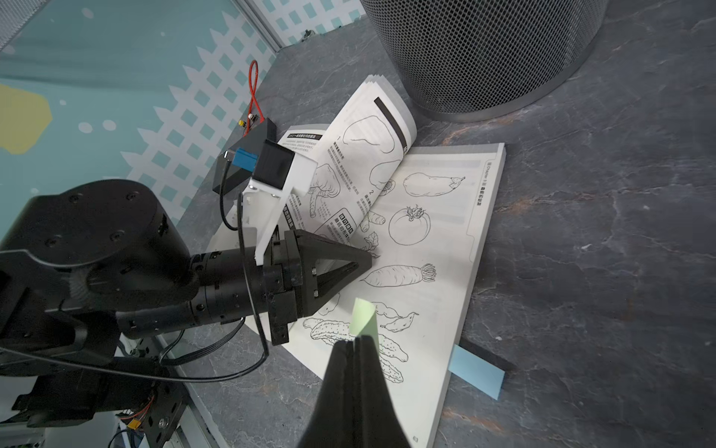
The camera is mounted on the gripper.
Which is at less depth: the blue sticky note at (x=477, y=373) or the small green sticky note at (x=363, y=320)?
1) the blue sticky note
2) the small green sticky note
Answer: 2
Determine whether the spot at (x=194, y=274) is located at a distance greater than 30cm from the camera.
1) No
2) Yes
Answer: 1
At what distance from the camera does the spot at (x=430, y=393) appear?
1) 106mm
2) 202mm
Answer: 2
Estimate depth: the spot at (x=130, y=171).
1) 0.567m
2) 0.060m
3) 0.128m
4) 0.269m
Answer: 1
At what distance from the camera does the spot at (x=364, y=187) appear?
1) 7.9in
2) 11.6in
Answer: 2
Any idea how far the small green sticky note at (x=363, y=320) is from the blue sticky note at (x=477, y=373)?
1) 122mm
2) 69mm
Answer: 1
